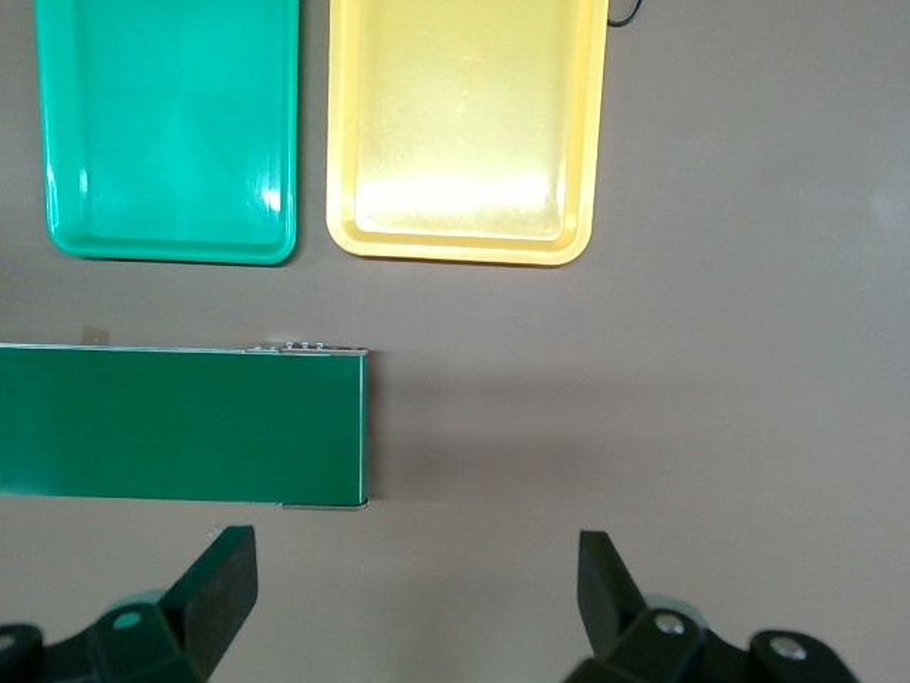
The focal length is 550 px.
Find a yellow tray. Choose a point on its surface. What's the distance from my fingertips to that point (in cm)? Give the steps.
Where the fingertips would meet: at (422, 544), depth ≈ 16.4 cm
Yellow tray: at (465, 100), depth ≈ 55.7 cm
Ahead = object depth − fingertip depth = 55.7 − 16.4 = 39.3 cm
Right of the fingertips ≈ 1.8 cm
Down from the fingertips ≈ -30.7 cm
Distance = √(ahead² + right² + down²) = √(39.3² + 1.8² + (-30.7)²) = 49.9 cm
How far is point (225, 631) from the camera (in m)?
0.13
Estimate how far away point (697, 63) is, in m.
0.55
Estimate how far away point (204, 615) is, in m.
0.12
